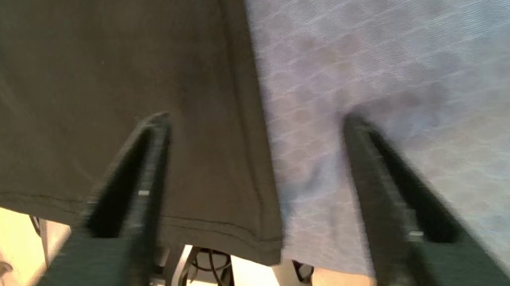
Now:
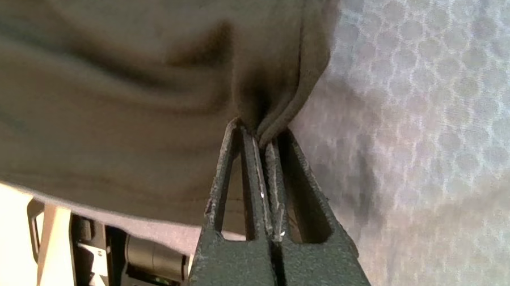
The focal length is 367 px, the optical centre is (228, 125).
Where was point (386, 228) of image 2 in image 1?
[319, 188]
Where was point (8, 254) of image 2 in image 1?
[16, 230]
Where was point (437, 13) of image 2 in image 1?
out of view
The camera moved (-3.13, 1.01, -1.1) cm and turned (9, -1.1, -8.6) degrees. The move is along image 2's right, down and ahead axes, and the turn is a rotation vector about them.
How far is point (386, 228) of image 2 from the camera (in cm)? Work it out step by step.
Same point in image 1: (319, 188)
Lens distortion: small
Without the rotation = (319, 188) rotated by (-9, 1.1, 8.6) degrees = (315, 264)
Shift in x = 315 - 386 = -71 px
Pixels from centre = 315 - 228 = 87 px
Depth = (focal length · move right - pixels from centre · move ahead) / shift = (367 · (-3.13) - 87 · (-1.1)) / (-71) = (-1148.71 - (-95.7)) / (-71) = -1053.01 / (-71) = 14.8 cm
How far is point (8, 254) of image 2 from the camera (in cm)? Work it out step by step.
Same point in image 1: (16, 230)
Lens distortion: small
Without the rotation = (16, 230) rotated by (-9, 1.1, 8.6) degrees = (-4, 259)
Shift in x = -4 - 8 = -12 px
Pixels from centre = -4 - 228 = -232 px
Depth = (focal length · move right - pixels from centre · move ahead) / shift = (367 · (-3.13) - (-232) · (-1.1)) / (-12) = (-1148.71 - 255.2) / (-12) = -1403.91 / (-12) = 117.0 cm
